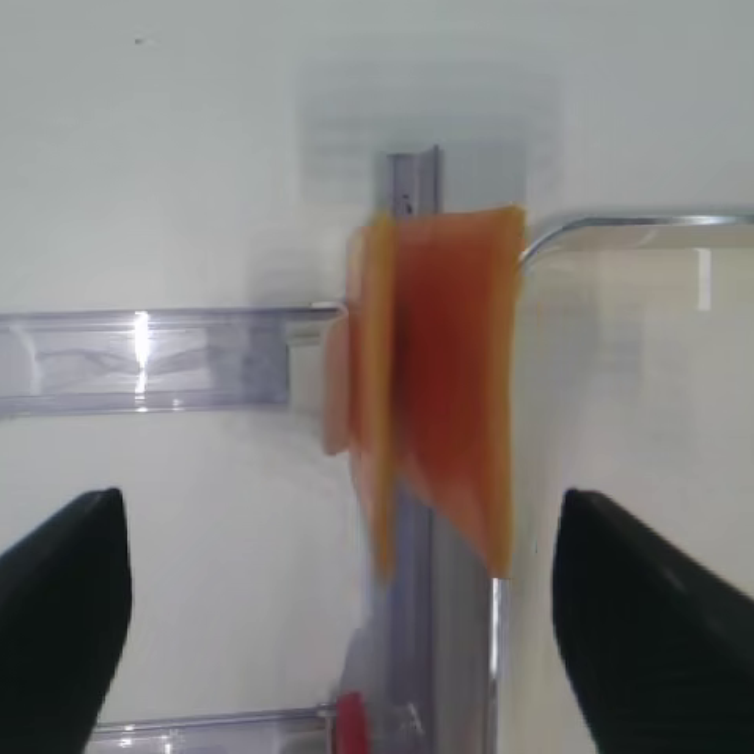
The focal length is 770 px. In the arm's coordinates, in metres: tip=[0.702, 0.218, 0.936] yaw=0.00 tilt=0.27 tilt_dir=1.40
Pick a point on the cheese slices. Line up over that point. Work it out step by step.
Cheese slices: pixel (439, 377)
Where the gripper would land: (323, 411)
Offset right in the picture ≈ 0.031 m
Offset up in the picture ≈ 0.009 m
Picture right, in the arm's axes = (cos(yaw), sin(yaw)) = (cos(0.00), sin(0.00)) = (1.000, 0.000)
Picture up, in the arm's axes = (-sin(yaw), cos(yaw)) = (0.000, 1.000)
Move = offset right × picture right + offset up × picture up = 0.031 × (1.000, 0.000) + 0.009 × (0.000, 1.000) = (0.031, 0.009) m
Goal = tip + move = (0.702, 0.218) + (0.031, 0.009) = (0.733, 0.227) m
Length of the move = √(0.031² + 0.009²) = 0.032 m
Lined up to begin with (within 0.02 m)? 0.032 ≥ 0.02, so no
